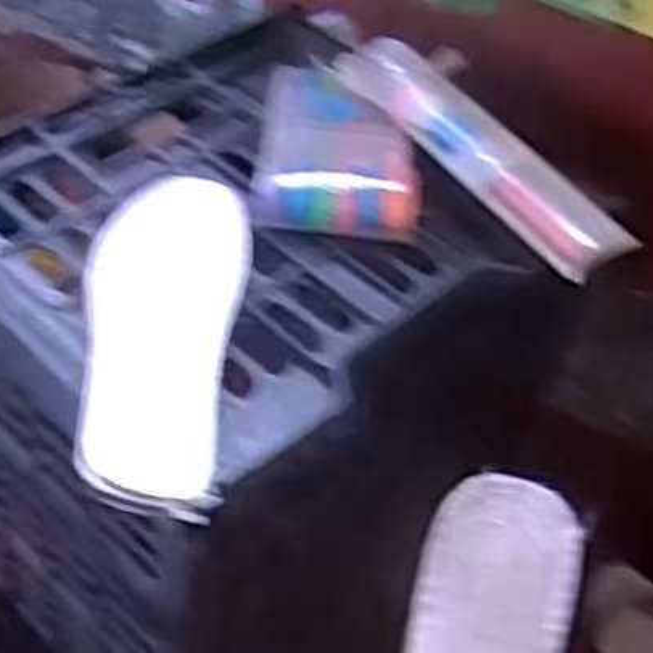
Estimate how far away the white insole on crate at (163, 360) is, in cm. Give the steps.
Opposite edges: (198, 176), (140, 502)
True size ≈ 15.7 cm
Size in pixels = √((198 − 140)² + (502 − 176)²) = 331 px
Focal length ≈ 1100 px
Distance = focal length × true size ÷ size in pixels = 1100 × 15.7 ÷ 331 = 52.2 cm
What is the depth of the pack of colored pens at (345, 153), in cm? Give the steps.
Opposite edges: (325, 70), (326, 234)
True size ≈ 9.6 cm
Size in pixels = √((326 − 325)² + (234 − 70)²) = 164 px
Distance = focal length × true size ÷ size in pixels = 1100 × 9.6 ÷ 164 = 64.4 cm
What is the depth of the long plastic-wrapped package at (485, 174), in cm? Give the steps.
Opposite edges: (357, 47), (604, 263)
True size ≈ 18.8 cm
Size in pixels = √((604 − 357)² + (263 − 47)²) = 328 px
Distance = focal length × true size ÷ size in pixels = 1100 × 18.8 ÷ 328 = 63.0 cm
